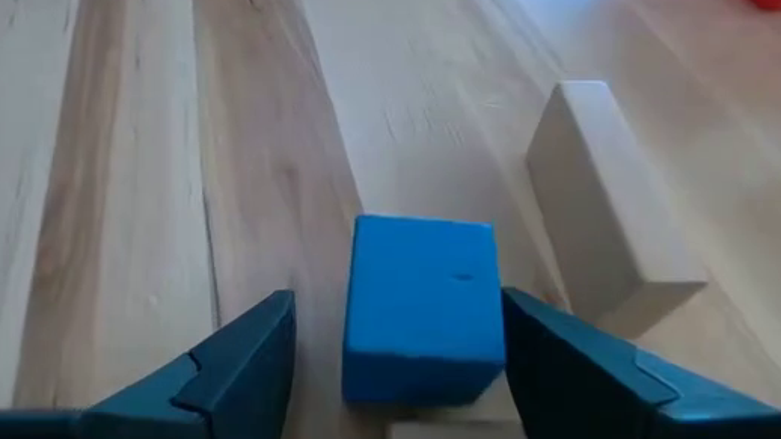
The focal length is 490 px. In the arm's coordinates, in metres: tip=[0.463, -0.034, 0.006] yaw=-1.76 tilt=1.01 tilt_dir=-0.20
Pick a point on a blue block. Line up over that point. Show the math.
Blue block: at (419, 308)
Going straight down, the gripper lands at: (401, 310)
Error right in the picture ≈ 0.002 m
Error up in the picture ≈ -0.008 m
Picture right, in the arm's axes = (cos(yaw), sin(yaw)) = (cos(-1.76), sin(-1.76)) = (-0.188, -0.982)
Picture up, in the arm's axes = (-sin(yaw), cos(yaw)) = (0.982, -0.188)
Move = error right × picture right + error up × picture up = 0.002 × (-0.188, -0.982) + (-0.008) × (0.982, -0.188) = (-0.008, 0.000) m
Goal = tip + move = (0.463, -0.034) + (-0.008, 0.000) = (0.455, -0.034) m
Length of the move = √((-0.008)² + 0.000²) = 0.008 m
Lined up already (within 0.02 m)? 0.008 < 0.02, so yes
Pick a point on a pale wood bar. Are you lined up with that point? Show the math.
Pale wood bar: at (611, 201)
Going straight down, the gripper lands at: (401, 310)
Error right in the picture ≈ 0.047 m
Error up in the picture ≈ 0.020 m
Picture right, in the arm's axes = (cos(yaw), sin(yaw)) = (cos(-1.76), sin(-1.76)) = (-0.188, -0.982)
Picture up, in the arm's axes = (-sin(yaw), cos(yaw)) = (0.982, -0.188)
Move = error right × picture right + error up × picture up = 0.047 × (-0.188, -0.982) + 0.020 × (0.982, -0.188) = (0.011, -0.050) m
Goal = tip + move = (0.463, -0.034) + (0.011, -0.050) = (0.474, -0.084) m
Length of the move = √(0.011² + (-0.050)²) = 0.051 m
Lined up (within 0.02 m)? 0.051 ≥ 0.02, so no
